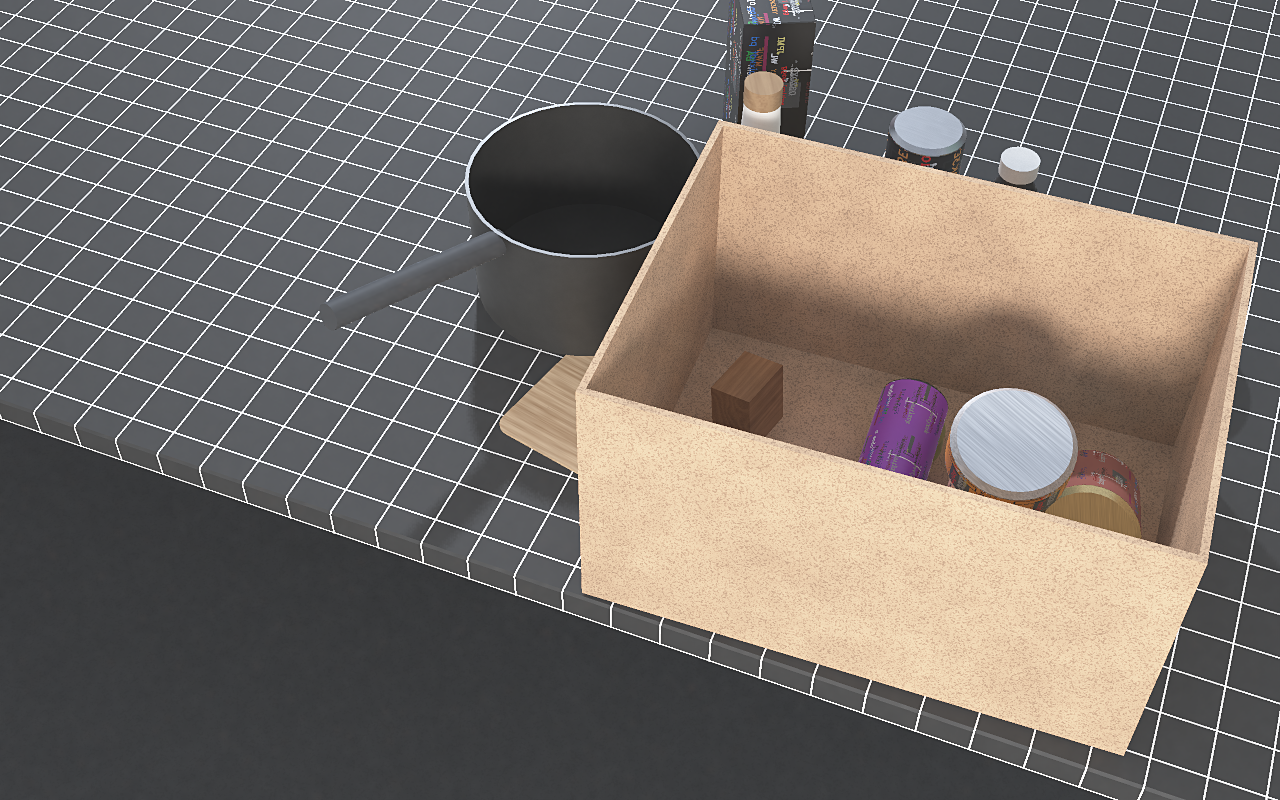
The picture puts point (965, 696) at a depth of 3.8 feet.
Between the pot at pixel (553, 206) and the can at pixel (1012, 448), the one more in the foreground is the can.
In camera coordinates, the block at pixel (749, 395) has a depth of 4.1 feet.
From the look of it, point (123, 449) is 4.4 feet from the camera.
